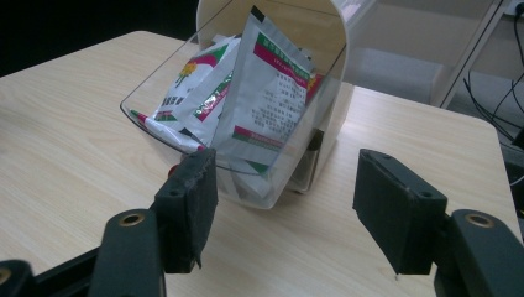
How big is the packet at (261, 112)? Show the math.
Actual span ≈ 8.2 cm
Opposite edges: (248, 160), (284, 35)
Apparent span = √((284 - 248)² + (160 - 35)²) = 130 px
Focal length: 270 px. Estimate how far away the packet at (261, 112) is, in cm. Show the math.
Depth = focal length · actual span / apparent span = 270 · 8.2 / 130 = 17.0 cm
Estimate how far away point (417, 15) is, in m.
1.277
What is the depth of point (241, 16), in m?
0.264
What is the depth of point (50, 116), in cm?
39.9
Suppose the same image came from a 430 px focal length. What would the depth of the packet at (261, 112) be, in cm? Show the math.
Depth = focal length · actual span / apparent span = 430 · 8.2 / 130 = 27.1 cm
